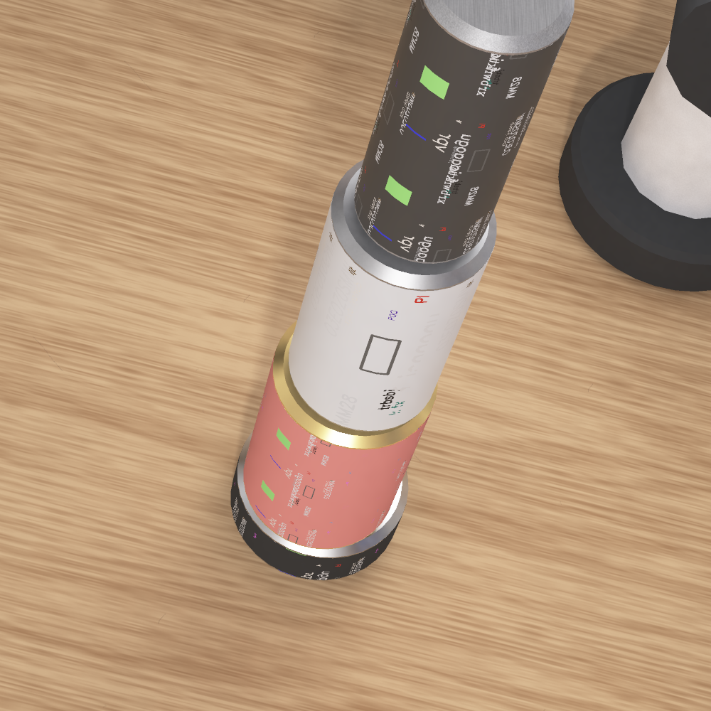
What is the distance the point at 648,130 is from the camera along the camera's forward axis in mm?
1075

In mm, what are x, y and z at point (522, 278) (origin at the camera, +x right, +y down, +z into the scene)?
(92, -42, 1102)

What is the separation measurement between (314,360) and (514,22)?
0.221m

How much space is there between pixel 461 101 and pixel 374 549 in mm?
345

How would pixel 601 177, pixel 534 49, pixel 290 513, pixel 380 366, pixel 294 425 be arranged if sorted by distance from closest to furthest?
pixel 534 49 → pixel 380 366 → pixel 294 425 → pixel 290 513 → pixel 601 177

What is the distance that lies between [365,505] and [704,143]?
0.283 m

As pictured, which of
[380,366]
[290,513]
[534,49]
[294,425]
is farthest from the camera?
[290,513]

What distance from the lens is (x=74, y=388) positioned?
3.340ft

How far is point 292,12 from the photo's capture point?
1171 mm

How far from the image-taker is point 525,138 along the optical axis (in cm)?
115.3

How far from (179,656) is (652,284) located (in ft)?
1.133

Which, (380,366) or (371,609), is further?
(371,609)

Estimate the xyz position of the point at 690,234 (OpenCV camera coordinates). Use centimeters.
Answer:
(18.3, -6.6, 109.4)

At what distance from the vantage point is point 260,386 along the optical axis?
1038 mm

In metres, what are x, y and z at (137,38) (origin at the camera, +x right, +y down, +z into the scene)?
(-0.124, -0.180, 1.141)

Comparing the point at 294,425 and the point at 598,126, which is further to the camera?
the point at 598,126

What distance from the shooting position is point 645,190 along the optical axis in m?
1.098

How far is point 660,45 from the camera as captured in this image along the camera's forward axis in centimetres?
120.8

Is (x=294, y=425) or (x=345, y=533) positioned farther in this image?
(x=345, y=533)

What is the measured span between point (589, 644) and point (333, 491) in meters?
0.177

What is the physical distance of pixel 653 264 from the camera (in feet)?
3.596

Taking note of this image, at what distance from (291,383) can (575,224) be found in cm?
30.1

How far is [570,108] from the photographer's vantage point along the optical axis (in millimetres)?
1171
